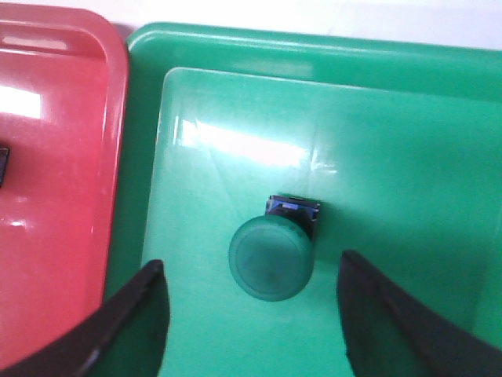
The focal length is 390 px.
**Question:** From where the fingers are now, what move reaches the red tray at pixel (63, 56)? Give all three directions. Give it in centimetres. Use signs: + is right and up and forward.
**Answer:** (-13.3, 5.5, 18.6)

